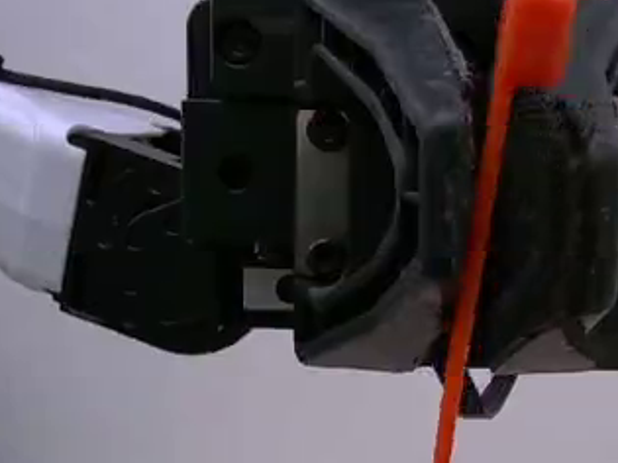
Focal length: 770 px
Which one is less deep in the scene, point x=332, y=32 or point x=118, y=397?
point x=332, y=32
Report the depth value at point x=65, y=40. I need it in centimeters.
81 cm
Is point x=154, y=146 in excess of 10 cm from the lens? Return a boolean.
true
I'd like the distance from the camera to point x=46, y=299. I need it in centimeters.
85 cm
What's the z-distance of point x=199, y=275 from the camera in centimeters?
23 cm
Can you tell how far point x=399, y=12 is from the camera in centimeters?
11 cm
